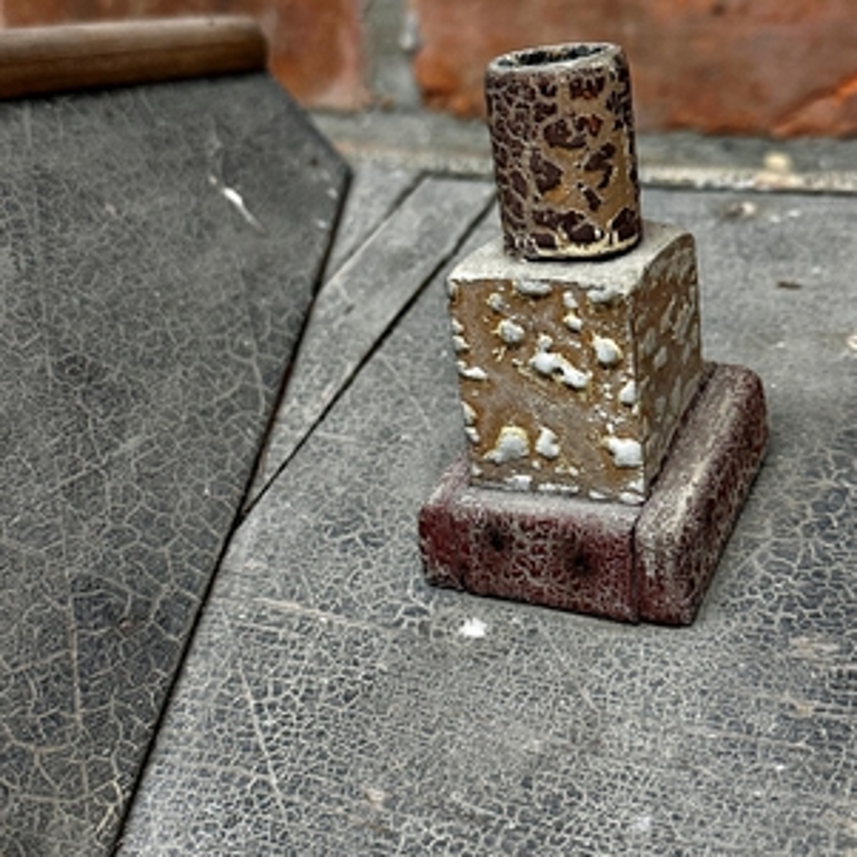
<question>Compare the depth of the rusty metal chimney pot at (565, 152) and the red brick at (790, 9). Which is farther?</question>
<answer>It's the red brick.</answer>
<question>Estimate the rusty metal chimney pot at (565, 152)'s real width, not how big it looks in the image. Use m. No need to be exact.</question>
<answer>I'd put it at 0.03 m.</answer>
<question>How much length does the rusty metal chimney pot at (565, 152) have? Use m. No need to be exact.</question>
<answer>around 0.05 m</answer>
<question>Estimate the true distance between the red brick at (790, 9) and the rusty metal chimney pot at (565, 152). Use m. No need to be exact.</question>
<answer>About 0.20 m apart.</answer>
